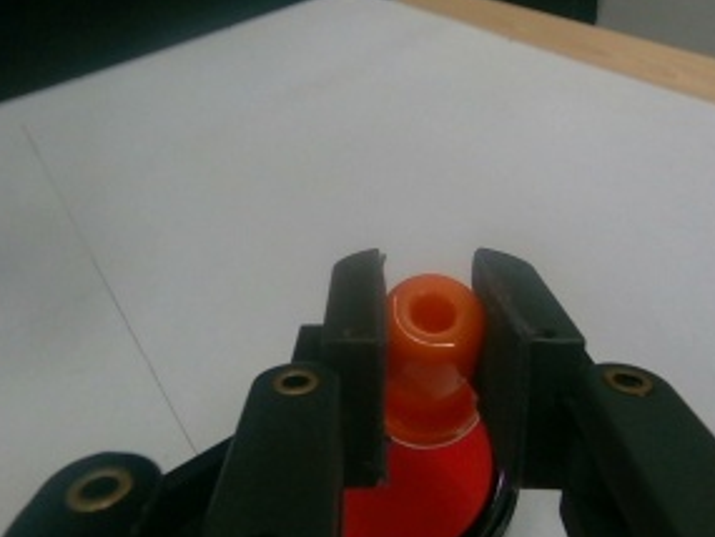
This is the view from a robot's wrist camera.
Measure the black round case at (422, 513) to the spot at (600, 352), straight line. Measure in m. 0.083 meters
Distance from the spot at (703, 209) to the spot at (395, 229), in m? 0.129 meters
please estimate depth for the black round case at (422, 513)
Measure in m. 0.135 meters
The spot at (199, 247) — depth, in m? 0.245 meters
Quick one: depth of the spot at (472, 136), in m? 0.284 meters
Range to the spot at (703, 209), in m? 0.220 meters
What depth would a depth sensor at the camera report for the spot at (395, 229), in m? 0.236 meters
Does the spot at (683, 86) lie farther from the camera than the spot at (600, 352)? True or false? true
